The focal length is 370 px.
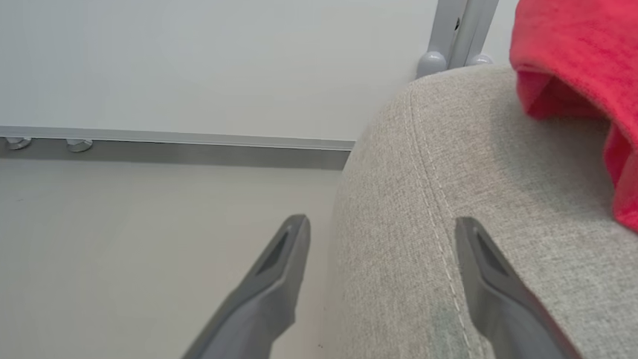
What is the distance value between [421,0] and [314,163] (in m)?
0.34

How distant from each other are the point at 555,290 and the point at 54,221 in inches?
27.04

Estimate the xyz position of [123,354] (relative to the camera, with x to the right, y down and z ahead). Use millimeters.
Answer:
(-234, 209, 439)

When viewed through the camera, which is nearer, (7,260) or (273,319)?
(273,319)

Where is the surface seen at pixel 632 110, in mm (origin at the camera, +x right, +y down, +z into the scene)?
(96, -22, 101)

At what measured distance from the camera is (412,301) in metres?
0.14

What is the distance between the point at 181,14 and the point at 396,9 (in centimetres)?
27.6

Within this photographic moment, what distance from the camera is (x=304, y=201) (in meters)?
0.65

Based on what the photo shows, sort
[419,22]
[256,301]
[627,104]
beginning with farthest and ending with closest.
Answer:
[419,22] > [627,104] > [256,301]

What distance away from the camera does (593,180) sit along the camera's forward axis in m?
0.14

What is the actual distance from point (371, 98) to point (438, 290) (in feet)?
1.54

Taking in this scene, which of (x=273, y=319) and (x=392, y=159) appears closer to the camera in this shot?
(x=273, y=319)

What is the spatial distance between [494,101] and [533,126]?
34 millimetres

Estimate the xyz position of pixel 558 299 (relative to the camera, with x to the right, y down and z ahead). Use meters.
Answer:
(0.079, 0.039, 0.105)

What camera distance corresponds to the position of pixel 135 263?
1.772 ft

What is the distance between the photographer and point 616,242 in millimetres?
112

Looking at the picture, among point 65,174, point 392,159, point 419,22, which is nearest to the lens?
point 392,159

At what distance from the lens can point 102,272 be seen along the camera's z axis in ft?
1.73

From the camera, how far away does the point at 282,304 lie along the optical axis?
0.08 meters

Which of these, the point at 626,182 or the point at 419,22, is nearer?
the point at 626,182

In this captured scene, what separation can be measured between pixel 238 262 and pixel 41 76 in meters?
0.38

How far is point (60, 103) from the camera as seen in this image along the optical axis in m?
0.60

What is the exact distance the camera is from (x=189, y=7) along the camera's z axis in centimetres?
50.6
